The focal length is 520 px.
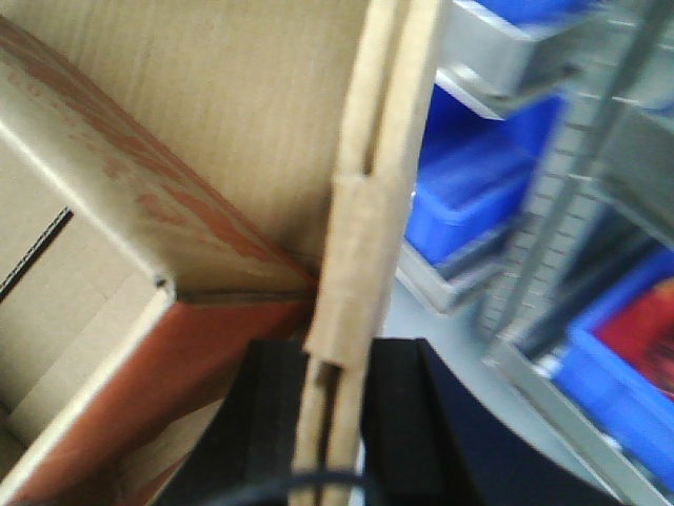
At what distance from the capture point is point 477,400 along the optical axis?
90 millimetres

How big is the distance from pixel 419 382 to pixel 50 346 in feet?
0.87

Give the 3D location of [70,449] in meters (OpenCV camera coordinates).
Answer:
(-0.059, 0.047, 0.116)

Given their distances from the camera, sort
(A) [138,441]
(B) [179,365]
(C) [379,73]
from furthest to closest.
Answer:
(A) [138,441]
(B) [179,365]
(C) [379,73]

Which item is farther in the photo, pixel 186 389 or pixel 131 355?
pixel 186 389

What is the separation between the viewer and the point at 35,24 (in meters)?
0.28

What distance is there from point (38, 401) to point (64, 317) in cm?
4.8

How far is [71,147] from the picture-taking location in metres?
0.13

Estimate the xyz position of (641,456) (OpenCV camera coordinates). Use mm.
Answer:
(444, 323, 764)

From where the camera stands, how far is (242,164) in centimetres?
25.8

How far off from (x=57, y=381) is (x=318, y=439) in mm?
265

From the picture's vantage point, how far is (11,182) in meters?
0.30

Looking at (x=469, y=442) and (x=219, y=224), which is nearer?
(x=469, y=442)

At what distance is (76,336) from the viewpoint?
289 millimetres

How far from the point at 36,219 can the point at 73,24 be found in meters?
0.11

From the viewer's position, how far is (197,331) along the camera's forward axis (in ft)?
0.35

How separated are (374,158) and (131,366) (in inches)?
2.45

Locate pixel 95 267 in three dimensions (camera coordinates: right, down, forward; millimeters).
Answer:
(-134, 17, 290)

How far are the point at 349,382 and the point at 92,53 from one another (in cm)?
26.3

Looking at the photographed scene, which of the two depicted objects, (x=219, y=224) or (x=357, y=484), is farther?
(x=219, y=224)

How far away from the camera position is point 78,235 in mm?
294

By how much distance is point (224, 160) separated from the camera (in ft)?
0.85

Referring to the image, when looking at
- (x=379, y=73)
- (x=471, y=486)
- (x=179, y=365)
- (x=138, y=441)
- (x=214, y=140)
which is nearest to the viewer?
(x=471, y=486)
